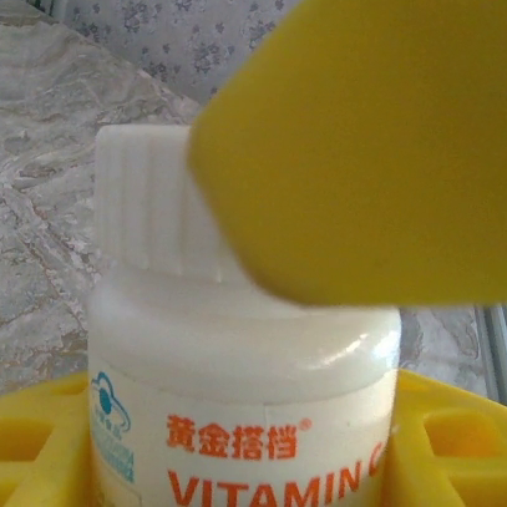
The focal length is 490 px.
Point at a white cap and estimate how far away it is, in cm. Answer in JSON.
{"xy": [153, 221], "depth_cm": 5.8}
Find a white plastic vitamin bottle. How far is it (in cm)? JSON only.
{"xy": [239, 398], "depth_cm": 5.6}
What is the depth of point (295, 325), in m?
0.06
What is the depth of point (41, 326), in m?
0.33
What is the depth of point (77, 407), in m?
0.07
